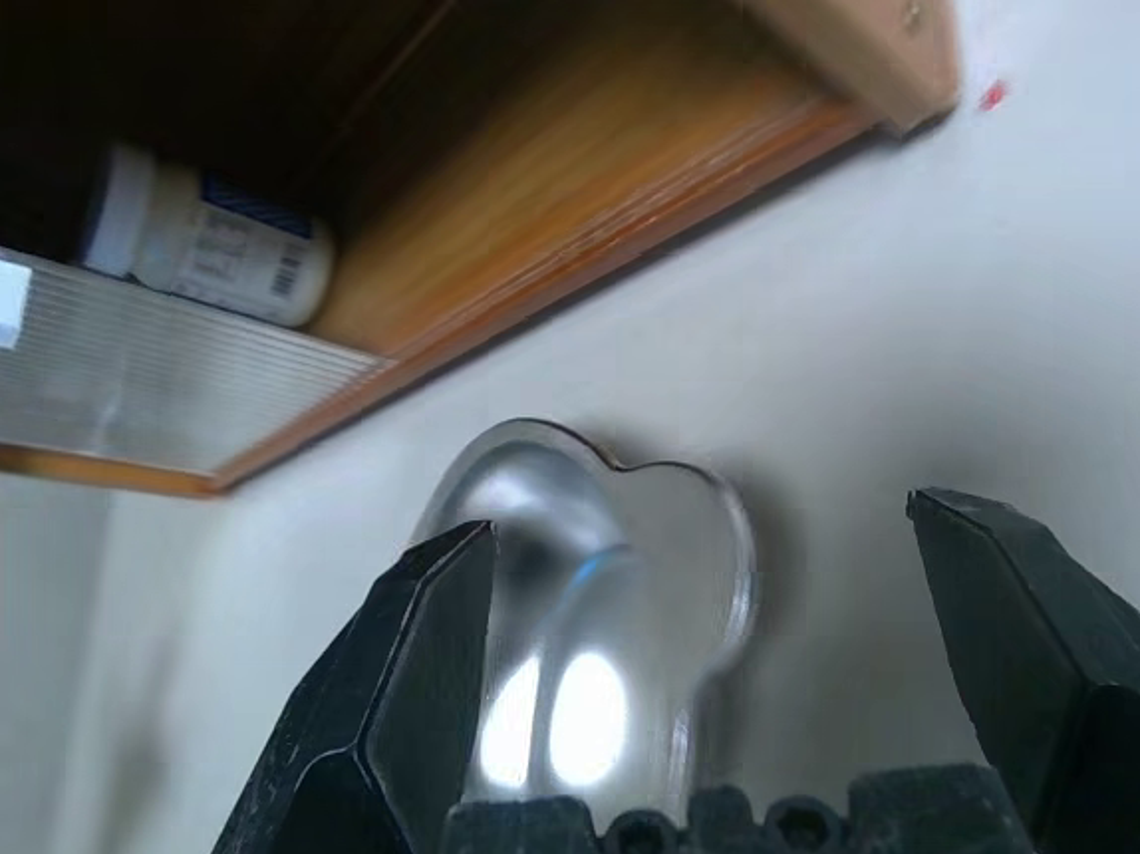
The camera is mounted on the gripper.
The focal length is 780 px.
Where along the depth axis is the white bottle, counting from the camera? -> 24.9 cm
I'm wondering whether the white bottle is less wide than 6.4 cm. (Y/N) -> Y
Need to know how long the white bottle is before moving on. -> 7.8 cm
